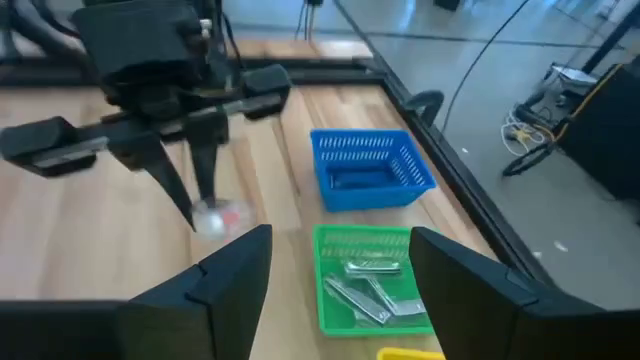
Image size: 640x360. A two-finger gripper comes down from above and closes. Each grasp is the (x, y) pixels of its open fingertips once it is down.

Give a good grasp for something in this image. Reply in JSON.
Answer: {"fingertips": [[379, 186], [394, 217]]}

